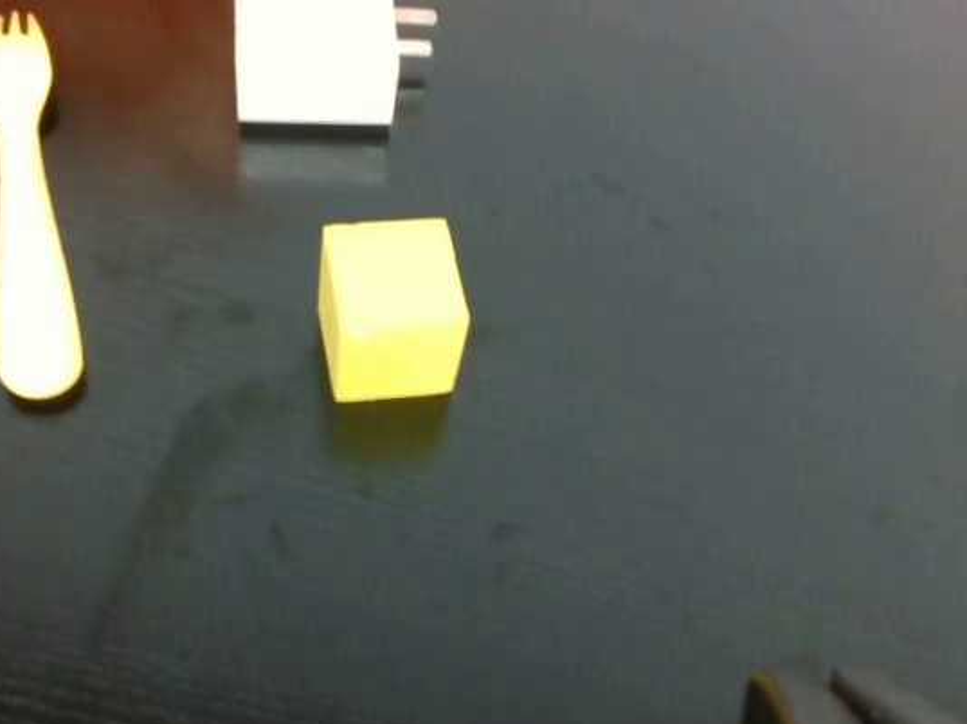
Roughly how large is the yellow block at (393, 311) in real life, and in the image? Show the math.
Physical size ~ 5.1 cm
Opposite edges: (387, 220), (399, 398)
Apparent size = sqrt((399 - 387)**2 + (398 - 220)**2) = 178 px
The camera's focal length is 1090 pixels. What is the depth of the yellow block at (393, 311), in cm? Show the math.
Depth = focal length * physical size / apparent size = 1090 * 5.1 / 178 = 31.2 cm
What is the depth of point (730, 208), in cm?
37.7
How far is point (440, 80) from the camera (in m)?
0.393
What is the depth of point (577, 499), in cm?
31.1
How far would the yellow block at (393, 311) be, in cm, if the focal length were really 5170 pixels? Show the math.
Depth = focal length * physical size / apparent size = 5170 * 5.1 / 178 = 148.1 cm
